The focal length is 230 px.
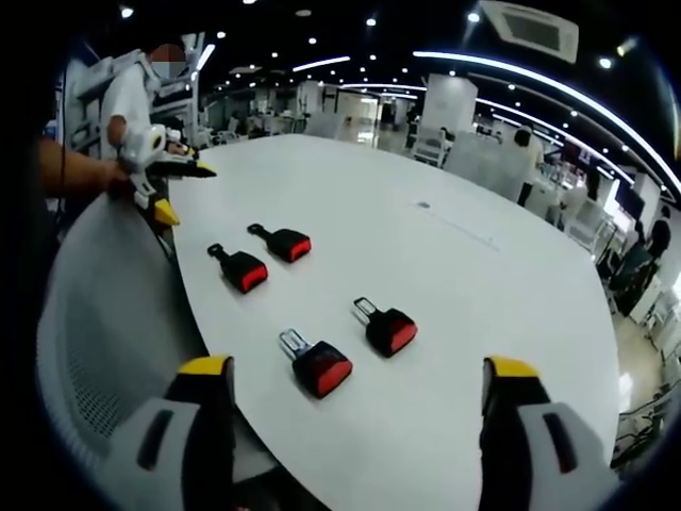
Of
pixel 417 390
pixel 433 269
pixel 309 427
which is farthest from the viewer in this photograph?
pixel 433 269

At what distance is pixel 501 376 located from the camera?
0.072 meters

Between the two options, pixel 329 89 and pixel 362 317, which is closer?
pixel 362 317

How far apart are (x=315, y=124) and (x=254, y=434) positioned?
2166mm

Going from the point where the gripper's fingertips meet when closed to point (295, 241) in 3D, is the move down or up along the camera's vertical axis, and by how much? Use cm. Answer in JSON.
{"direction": "up", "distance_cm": 9.4}

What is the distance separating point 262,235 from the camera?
16.18 inches

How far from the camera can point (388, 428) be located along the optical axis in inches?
6.94

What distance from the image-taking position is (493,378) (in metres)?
0.074

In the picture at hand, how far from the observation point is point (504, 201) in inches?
32.95

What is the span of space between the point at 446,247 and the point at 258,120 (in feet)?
17.364

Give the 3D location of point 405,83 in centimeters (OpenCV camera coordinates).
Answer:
(170.6, -524.5, 496.2)

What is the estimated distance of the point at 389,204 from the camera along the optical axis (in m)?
0.590

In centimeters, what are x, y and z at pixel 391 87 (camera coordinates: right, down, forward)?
(126.4, -511.0, 511.1)

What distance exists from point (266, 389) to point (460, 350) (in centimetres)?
24.0

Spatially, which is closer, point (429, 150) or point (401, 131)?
point (429, 150)

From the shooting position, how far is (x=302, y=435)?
16.4cm

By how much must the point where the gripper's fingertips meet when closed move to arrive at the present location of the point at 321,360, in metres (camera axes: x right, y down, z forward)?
(-0.030, 0.036, 0.081)

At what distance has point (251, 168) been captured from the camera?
0.804 meters

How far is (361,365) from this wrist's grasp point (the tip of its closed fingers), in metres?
0.122

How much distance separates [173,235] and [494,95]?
289.84 inches

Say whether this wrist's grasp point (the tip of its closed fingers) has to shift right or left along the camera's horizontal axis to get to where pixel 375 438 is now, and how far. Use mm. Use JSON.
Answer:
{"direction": "right", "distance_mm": 22}

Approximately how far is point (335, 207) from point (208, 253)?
0.318 meters

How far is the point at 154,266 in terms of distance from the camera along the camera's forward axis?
1.035 feet

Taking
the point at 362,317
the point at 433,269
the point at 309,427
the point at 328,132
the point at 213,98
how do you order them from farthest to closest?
the point at 213,98
the point at 328,132
the point at 433,269
the point at 362,317
the point at 309,427

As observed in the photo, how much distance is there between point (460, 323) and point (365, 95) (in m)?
6.804

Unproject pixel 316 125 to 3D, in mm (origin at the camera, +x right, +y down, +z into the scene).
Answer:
(-287, -1237, 1769)

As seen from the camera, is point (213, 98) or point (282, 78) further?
point (282, 78)
